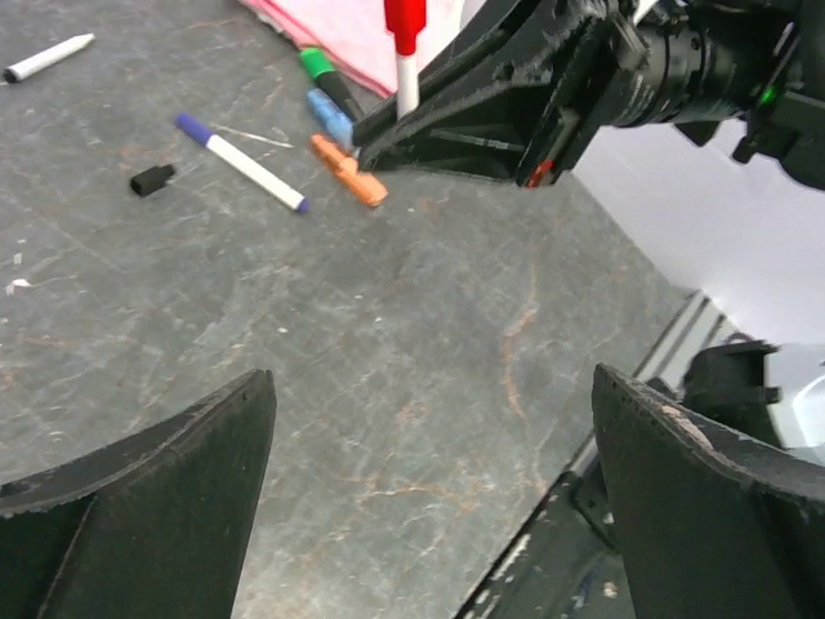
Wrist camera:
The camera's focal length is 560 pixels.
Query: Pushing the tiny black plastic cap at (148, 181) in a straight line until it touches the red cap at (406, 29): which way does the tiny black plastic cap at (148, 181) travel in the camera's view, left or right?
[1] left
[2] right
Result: 2
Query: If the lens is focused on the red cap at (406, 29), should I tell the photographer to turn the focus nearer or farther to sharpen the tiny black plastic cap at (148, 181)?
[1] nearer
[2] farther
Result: 2
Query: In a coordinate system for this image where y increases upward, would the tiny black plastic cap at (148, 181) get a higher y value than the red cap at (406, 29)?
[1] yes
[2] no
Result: 2
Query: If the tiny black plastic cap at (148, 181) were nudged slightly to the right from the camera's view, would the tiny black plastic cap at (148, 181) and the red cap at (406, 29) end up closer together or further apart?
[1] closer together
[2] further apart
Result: 1
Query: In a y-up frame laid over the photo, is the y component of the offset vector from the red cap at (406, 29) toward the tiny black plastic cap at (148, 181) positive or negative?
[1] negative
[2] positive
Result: 1
